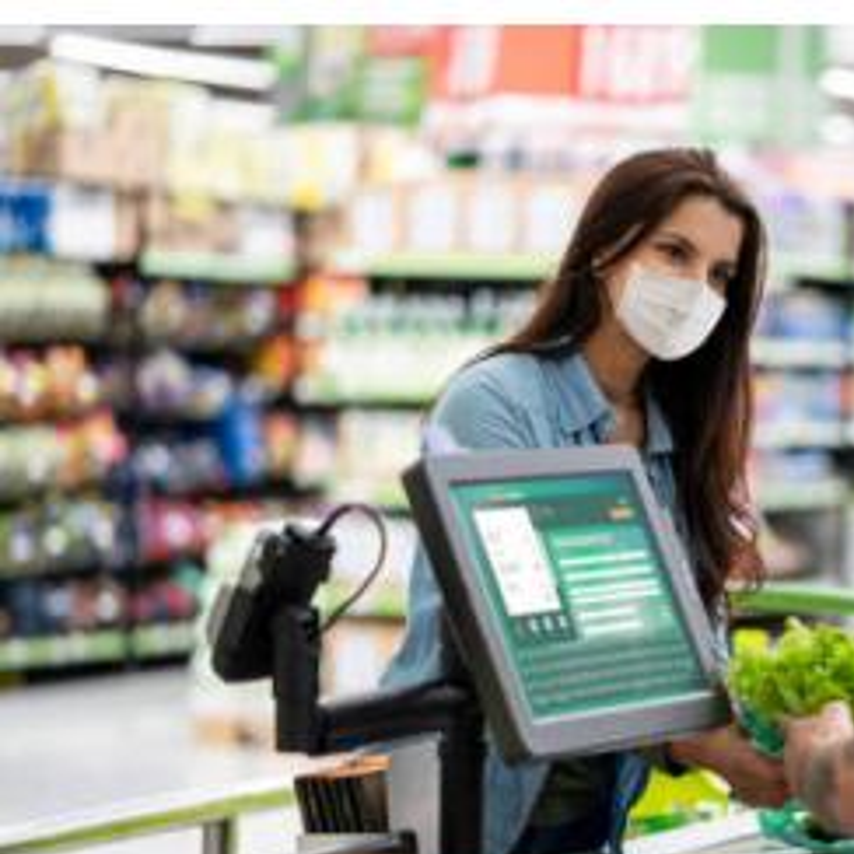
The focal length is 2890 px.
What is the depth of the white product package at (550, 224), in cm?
1064.1
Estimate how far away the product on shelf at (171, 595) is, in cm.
1411.3
